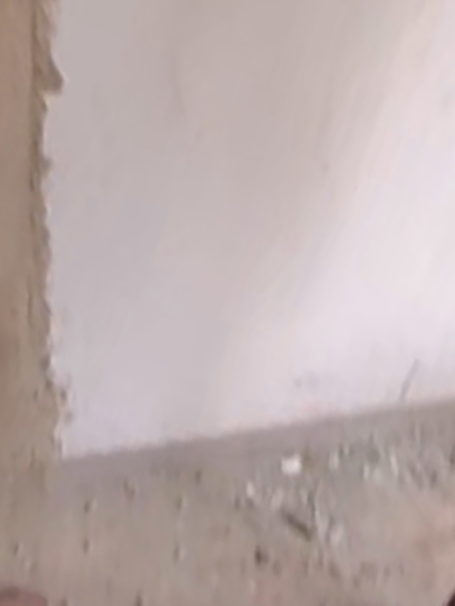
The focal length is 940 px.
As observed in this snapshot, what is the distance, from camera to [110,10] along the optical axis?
91.7cm

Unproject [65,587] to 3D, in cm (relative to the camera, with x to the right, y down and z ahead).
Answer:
(-25.1, 43.6, 148.7)

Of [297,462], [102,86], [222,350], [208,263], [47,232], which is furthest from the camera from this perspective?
[297,462]

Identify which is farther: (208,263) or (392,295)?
(392,295)

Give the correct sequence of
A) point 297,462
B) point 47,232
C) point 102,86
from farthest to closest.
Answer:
point 297,462
point 47,232
point 102,86

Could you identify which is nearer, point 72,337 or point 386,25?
point 386,25

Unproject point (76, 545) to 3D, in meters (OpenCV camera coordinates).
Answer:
(-0.240, 0.381, 1.521)

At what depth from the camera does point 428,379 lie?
1.627 metres

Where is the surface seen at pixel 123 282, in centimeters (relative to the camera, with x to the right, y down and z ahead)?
(-13.6, -2.7, 123.7)

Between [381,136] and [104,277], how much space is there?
0.394 metres

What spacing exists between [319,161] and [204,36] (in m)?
0.276

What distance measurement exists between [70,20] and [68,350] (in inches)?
20.69

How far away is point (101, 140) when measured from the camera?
1.037m

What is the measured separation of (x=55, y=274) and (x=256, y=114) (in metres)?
0.324

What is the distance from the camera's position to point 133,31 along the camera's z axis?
0.943 meters

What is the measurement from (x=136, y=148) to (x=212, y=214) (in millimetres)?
176

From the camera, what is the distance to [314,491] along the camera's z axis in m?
1.628

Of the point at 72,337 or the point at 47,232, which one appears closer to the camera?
the point at 47,232

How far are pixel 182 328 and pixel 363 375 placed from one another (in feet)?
1.216

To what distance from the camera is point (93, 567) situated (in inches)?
59.08

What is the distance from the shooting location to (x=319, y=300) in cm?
141.3

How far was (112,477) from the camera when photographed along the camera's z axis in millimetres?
1587

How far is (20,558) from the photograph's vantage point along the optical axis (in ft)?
4.937
